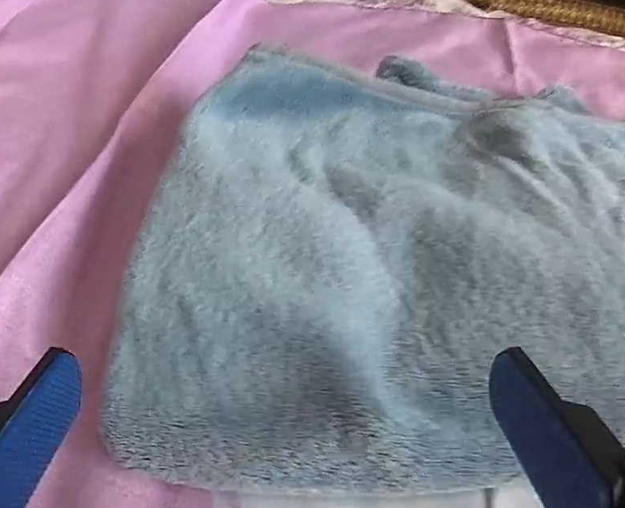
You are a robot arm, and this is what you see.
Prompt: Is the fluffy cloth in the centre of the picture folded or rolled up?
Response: Folded

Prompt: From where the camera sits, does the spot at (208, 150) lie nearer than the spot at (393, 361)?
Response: No.

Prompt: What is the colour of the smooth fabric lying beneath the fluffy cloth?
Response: Pink

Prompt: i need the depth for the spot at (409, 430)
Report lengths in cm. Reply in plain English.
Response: Its depth is about 14.8 cm.

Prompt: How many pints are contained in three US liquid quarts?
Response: Three US liquid quarts contain six US liquid pints.

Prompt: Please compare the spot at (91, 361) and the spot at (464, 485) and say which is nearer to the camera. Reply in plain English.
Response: Looks like the spot at (464, 485).

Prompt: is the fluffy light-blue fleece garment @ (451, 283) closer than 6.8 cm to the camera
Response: No.

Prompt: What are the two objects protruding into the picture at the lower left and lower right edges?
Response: Gripper fingers

